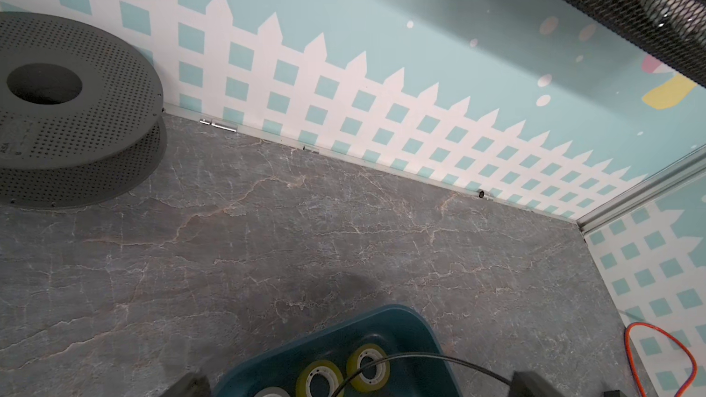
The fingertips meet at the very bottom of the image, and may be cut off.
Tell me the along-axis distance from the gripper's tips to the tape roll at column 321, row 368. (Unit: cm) 16
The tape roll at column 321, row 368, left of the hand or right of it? left
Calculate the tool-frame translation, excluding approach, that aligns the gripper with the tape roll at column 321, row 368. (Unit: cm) 4 left, 20 down
